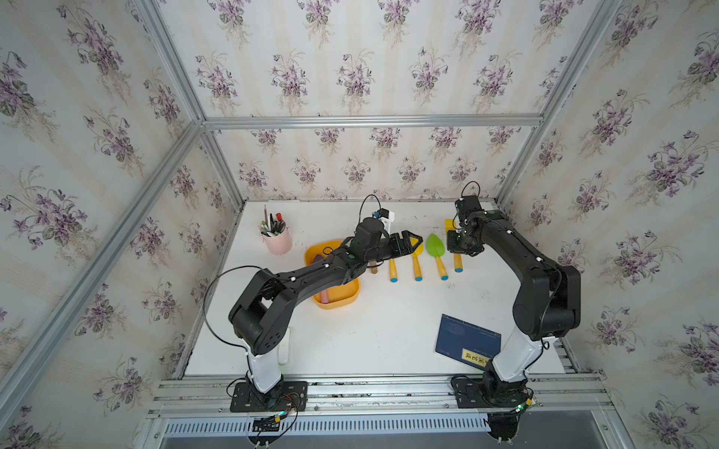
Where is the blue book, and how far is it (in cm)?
(473, 344), 83.6 cm
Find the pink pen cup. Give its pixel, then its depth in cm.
(274, 233), 95.6 cm
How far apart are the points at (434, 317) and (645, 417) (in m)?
0.534
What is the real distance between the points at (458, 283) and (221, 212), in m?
0.971
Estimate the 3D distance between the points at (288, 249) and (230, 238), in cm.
29.7
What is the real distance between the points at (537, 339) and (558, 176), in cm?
67.7
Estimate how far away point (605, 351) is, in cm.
77.2
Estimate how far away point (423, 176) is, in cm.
118.8
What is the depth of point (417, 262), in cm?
101.6
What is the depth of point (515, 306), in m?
0.534
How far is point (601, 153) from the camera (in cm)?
79.5
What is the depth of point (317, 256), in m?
1.023
